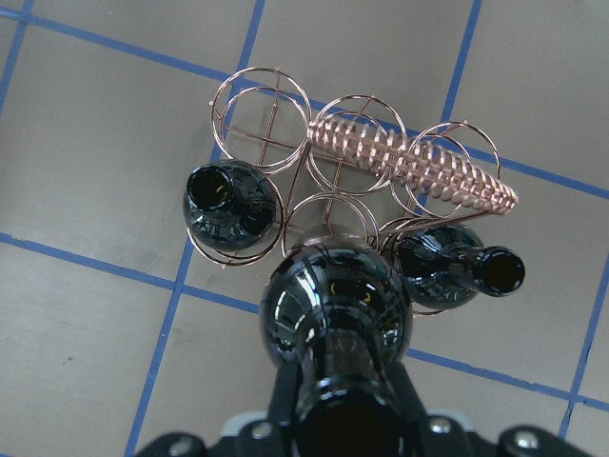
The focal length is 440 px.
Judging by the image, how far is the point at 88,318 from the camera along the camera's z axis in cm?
49.2

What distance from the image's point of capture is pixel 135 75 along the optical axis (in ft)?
1.60

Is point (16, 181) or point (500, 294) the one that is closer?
point (500, 294)

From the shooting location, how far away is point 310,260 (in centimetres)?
19.9

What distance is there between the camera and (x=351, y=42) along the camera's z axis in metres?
0.50

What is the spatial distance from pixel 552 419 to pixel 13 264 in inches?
25.37

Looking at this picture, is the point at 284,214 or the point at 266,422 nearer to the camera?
the point at 266,422

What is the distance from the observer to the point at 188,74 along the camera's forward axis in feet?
1.61

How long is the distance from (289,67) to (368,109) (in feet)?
0.33

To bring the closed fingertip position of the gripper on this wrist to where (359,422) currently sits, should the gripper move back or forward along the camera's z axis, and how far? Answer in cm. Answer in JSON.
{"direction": "back", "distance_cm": 5.0}

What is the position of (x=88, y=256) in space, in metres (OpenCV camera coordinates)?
(-0.247, 0.034, 0.490)

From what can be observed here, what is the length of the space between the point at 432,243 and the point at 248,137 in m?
0.25

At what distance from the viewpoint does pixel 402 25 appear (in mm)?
499

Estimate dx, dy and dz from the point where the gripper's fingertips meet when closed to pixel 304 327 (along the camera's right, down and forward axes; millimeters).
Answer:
(-13, -18, 20)

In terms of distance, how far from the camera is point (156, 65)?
0.49 metres

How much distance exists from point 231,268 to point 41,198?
8.84 inches

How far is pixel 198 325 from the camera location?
1.632 ft

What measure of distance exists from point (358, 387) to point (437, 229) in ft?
0.81

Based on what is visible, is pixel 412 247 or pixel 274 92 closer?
pixel 412 247

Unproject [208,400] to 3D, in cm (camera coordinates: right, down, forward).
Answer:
(-11.5, 19.9, 50.0)

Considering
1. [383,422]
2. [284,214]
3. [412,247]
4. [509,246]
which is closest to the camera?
[383,422]

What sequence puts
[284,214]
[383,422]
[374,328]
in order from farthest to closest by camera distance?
[284,214]
[374,328]
[383,422]

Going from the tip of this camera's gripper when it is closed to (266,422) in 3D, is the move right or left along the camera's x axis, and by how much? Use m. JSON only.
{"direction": "left", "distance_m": 0.022}

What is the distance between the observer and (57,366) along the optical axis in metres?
0.49

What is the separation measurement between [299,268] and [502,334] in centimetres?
40.3

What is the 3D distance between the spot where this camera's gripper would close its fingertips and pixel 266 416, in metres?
0.04

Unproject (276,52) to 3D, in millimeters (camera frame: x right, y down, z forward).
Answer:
(-38, -194, 493)
